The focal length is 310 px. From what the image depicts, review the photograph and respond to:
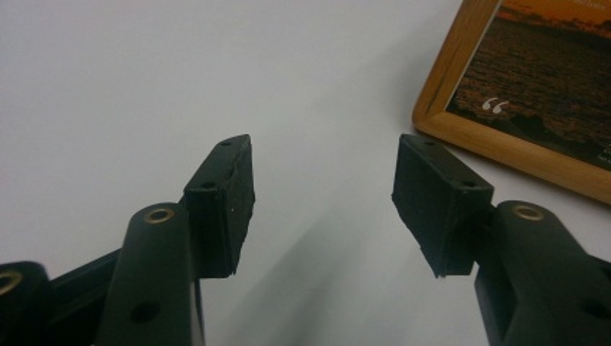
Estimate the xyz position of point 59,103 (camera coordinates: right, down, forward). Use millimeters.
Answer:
(-149, -42, 187)

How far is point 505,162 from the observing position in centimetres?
18.4

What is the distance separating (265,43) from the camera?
24.9cm

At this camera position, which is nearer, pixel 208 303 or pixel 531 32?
pixel 208 303

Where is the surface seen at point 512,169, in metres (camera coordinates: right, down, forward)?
(0.126, -0.002, 0.189)

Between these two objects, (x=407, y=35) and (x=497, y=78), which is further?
(x=407, y=35)

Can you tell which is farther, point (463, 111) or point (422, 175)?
point (463, 111)

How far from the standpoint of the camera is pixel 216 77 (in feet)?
0.709

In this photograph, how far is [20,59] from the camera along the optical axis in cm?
21.0

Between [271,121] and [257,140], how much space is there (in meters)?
0.018

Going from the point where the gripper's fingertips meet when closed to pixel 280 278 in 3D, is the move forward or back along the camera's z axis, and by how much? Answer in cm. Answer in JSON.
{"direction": "forward", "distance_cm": 2.6}

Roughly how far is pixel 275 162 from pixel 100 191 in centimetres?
8.8

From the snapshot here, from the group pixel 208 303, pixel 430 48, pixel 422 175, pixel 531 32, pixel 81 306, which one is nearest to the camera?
pixel 81 306

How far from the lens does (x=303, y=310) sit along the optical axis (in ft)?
0.415

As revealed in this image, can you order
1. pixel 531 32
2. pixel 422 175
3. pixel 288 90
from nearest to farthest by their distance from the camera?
pixel 422 175 → pixel 531 32 → pixel 288 90

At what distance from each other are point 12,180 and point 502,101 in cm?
25.7

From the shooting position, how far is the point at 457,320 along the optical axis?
0.130 meters

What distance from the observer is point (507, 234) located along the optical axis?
6.6cm

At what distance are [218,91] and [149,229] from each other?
15.6 cm

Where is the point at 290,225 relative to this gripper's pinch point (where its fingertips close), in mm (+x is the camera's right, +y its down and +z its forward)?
(-12, 30, 43)

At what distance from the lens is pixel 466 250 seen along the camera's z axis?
3.12 inches

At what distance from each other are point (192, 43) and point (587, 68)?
247mm

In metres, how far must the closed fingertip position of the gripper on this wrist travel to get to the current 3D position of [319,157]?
0.072

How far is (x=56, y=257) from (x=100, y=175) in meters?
0.044

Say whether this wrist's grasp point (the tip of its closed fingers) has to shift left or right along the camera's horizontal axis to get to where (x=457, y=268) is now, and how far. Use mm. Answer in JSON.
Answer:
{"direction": "right", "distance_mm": 35}

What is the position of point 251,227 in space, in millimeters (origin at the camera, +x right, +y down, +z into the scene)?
(-26, 25, 148)

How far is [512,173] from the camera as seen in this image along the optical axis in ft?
0.613
